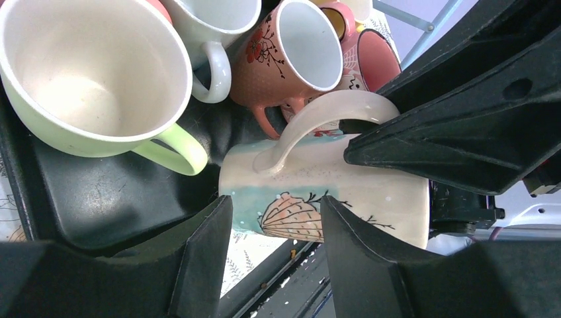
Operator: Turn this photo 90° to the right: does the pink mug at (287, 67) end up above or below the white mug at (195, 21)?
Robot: Below
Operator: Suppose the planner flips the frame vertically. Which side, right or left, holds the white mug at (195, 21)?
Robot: Left
